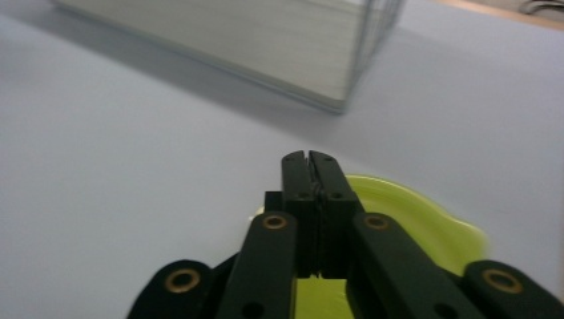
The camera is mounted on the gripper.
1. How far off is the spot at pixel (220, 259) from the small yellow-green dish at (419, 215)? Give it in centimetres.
around 13.4 centimetres
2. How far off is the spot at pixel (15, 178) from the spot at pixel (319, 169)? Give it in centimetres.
around 26.4 centimetres
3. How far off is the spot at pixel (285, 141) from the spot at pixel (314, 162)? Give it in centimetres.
around 13.2 centimetres
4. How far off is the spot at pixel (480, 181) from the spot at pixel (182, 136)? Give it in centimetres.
around 23.8 centimetres
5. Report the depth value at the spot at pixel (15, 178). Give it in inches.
around 9.1 inches
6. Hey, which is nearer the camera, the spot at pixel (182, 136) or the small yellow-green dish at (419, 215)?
the small yellow-green dish at (419, 215)
